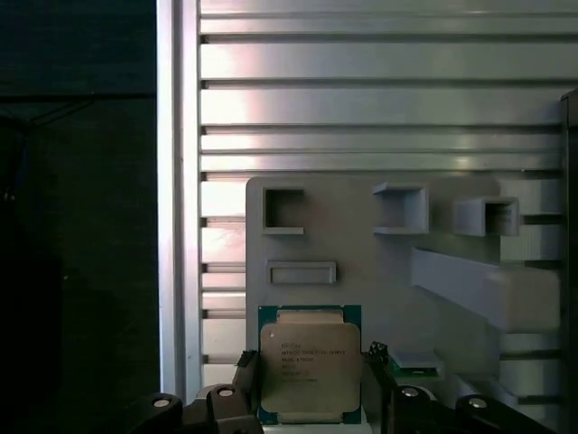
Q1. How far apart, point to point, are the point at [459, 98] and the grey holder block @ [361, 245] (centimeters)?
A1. About 15.3 centimeters.

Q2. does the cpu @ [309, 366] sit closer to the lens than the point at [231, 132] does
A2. yes

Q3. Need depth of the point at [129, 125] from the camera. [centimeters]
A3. Around 112.5 centimeters.

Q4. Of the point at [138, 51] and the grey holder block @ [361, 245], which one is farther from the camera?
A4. The point at [138, 51] sits farther back.

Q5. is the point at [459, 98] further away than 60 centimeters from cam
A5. no

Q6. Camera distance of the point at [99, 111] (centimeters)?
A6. About 112.8 centimeters.

